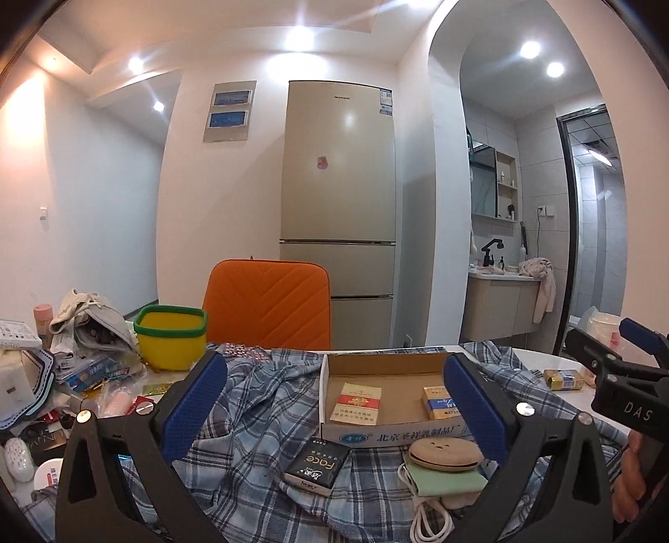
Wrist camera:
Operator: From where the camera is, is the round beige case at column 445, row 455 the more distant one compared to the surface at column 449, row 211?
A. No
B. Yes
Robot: A
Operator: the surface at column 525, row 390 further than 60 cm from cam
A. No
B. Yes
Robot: A
